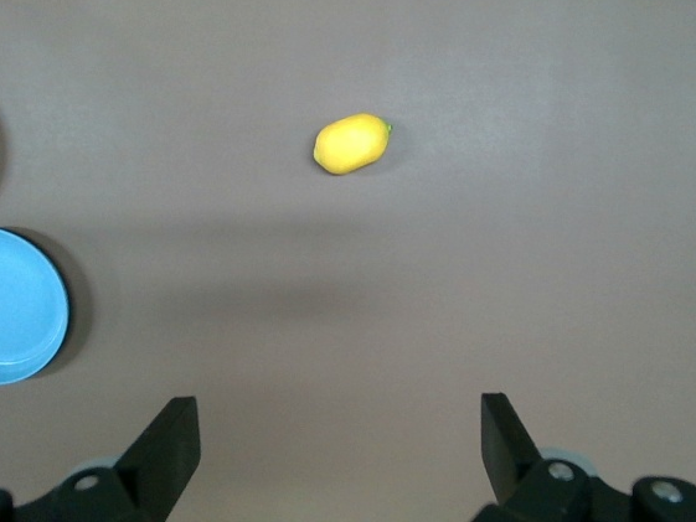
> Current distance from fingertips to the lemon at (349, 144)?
Approximately 38.7 cm
